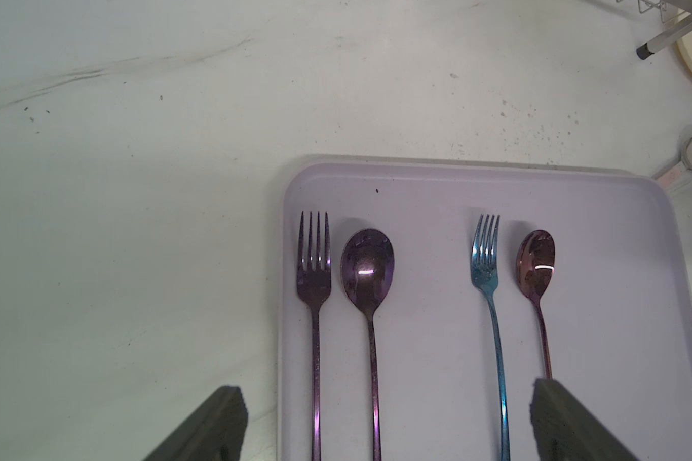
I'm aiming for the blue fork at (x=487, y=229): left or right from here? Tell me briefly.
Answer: Easy: right.
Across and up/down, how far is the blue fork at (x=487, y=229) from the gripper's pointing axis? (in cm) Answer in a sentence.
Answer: You'd move 10.5 cm right and 6.2 cm down.
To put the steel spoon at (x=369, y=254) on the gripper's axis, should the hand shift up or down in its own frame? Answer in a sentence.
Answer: Move down.
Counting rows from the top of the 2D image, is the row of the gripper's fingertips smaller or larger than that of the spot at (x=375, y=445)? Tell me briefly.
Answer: The row number is smaller for the gripper's fingertips.
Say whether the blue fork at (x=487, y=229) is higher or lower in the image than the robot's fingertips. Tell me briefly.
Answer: The blue fork at (x=487, y=229) is higher in the image.
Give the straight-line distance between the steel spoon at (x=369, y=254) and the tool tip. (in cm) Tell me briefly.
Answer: 14.3 cm, roughly.
